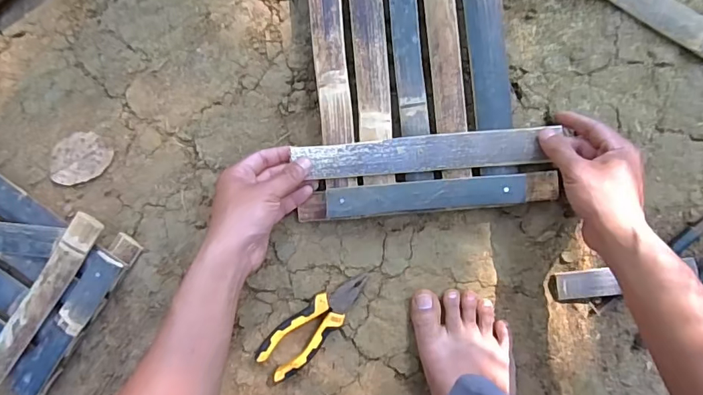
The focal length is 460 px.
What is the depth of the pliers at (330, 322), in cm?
51.2
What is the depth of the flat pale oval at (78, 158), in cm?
54.5
